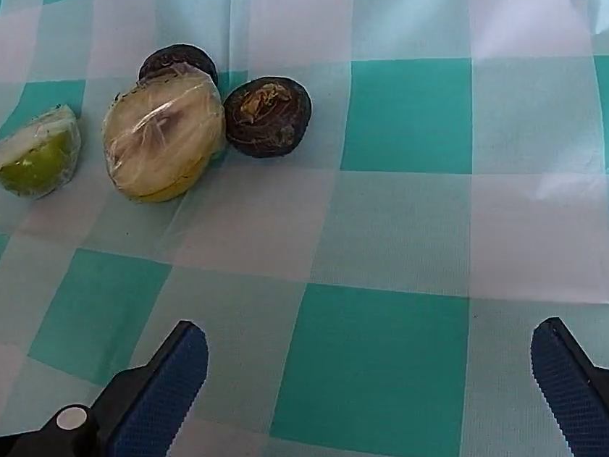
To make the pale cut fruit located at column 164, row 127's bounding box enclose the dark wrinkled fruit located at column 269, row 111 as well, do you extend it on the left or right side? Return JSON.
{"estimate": "right"}
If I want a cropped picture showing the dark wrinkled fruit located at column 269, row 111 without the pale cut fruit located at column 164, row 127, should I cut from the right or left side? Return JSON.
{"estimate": "left"}
